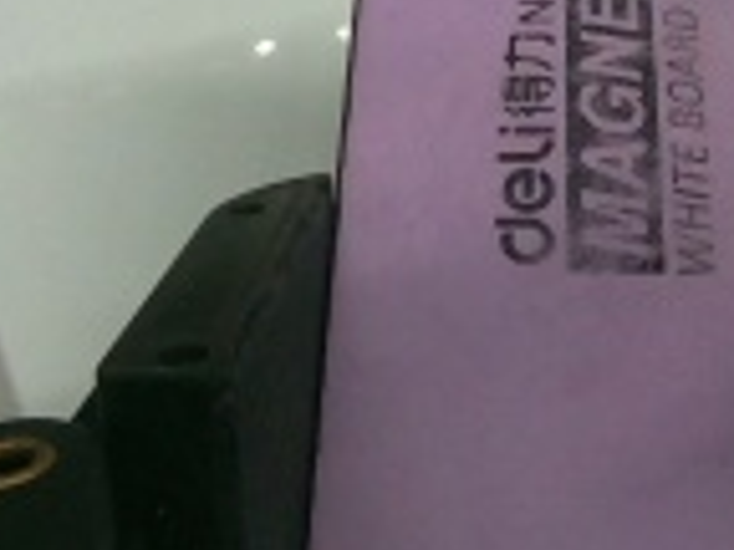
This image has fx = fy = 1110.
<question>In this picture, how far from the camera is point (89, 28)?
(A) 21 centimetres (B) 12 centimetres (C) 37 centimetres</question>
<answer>A</answer>
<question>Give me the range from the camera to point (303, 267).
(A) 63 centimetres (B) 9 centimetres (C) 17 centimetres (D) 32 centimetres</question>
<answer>B</answer>
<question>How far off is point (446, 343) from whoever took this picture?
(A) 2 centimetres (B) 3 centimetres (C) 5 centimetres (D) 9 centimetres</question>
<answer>D</answer>
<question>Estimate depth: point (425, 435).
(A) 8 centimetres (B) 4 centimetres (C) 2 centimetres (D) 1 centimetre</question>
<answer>A</answer>
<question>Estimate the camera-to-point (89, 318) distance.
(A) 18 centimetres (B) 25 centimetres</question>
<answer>A</answer>
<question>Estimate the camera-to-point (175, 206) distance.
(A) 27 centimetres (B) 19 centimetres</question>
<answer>B</answer>
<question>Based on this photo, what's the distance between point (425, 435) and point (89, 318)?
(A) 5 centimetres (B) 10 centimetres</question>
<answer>B</answer>
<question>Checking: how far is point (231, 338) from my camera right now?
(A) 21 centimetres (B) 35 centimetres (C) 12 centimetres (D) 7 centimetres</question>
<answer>D</answer>
